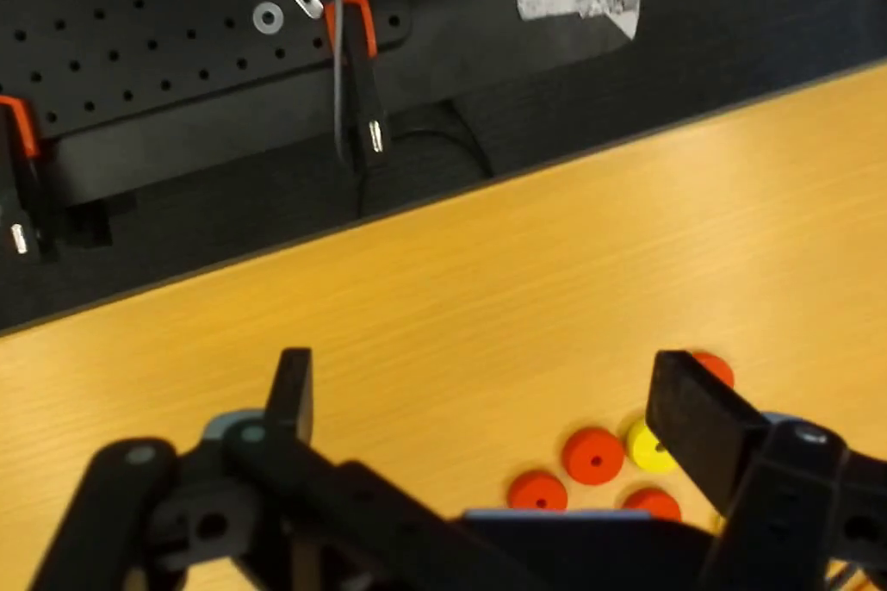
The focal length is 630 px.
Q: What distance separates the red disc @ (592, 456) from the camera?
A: 39.4 cm.
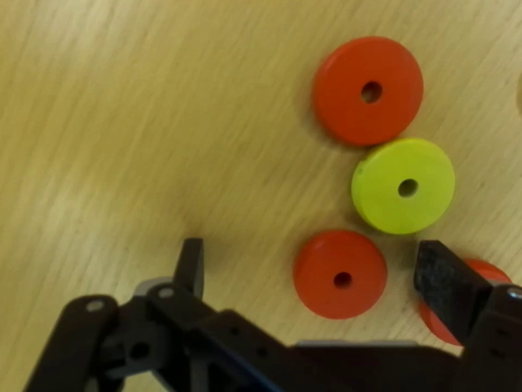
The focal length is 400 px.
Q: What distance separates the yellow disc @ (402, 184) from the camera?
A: 15.0 cm.
